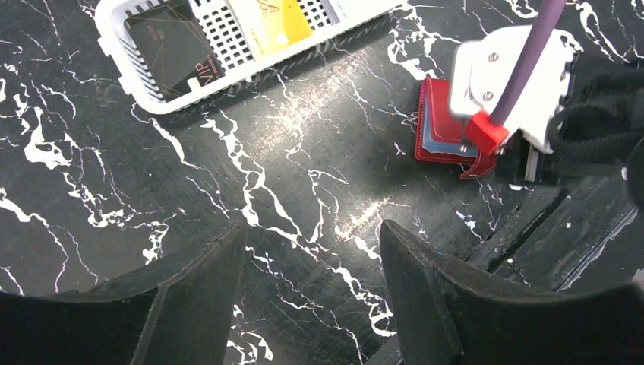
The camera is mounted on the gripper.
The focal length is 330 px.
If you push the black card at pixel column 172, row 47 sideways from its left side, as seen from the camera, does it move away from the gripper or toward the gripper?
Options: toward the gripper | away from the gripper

toward the gripper

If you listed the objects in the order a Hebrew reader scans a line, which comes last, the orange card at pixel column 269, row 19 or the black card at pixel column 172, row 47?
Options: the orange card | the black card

the black card

